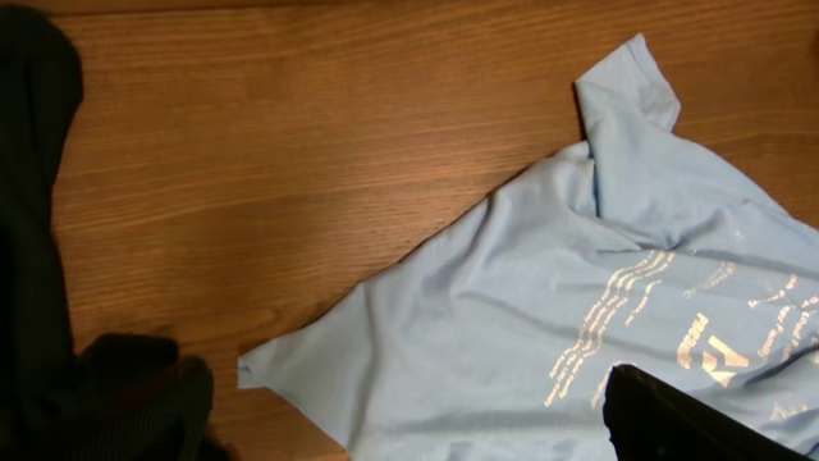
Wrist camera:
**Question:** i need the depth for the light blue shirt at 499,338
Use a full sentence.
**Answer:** Along the camera's viewing axis, the light blue shirt at 499,338 is 14.3 inches out.

